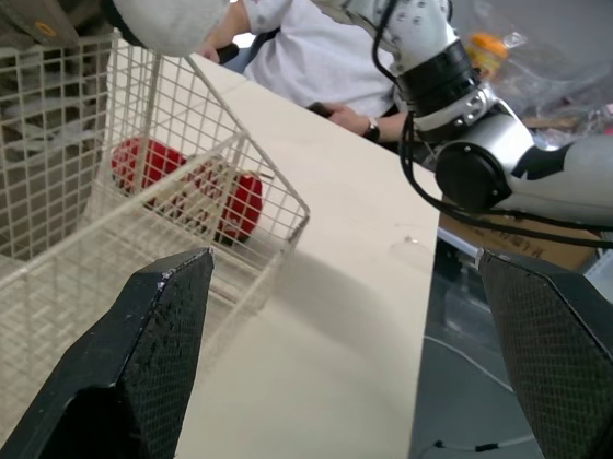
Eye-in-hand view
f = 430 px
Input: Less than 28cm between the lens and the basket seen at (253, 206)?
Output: no
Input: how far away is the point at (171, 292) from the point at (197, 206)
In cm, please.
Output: It's about 32.1cm.
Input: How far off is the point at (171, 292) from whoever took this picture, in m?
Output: Around 0.075m.
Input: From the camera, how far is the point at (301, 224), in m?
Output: The depth is 0.316m.
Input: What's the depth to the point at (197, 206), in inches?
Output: Looks like 15.2in.
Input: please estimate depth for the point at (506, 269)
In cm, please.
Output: Looks like 8.9cm.
